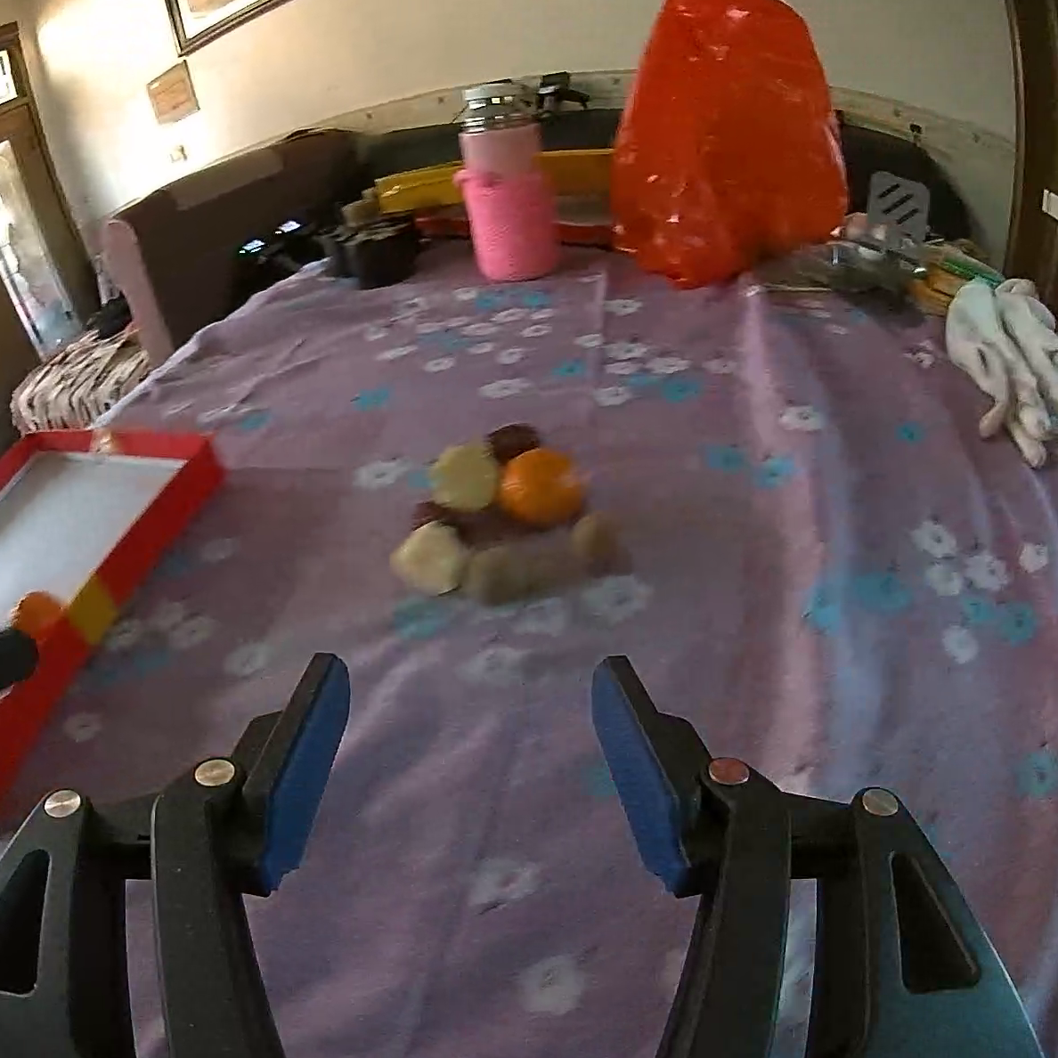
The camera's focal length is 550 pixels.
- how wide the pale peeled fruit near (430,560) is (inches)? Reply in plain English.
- Around 1.1 inches, I'd say.
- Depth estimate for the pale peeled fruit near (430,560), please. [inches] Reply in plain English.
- Roughly 8.4 inches.
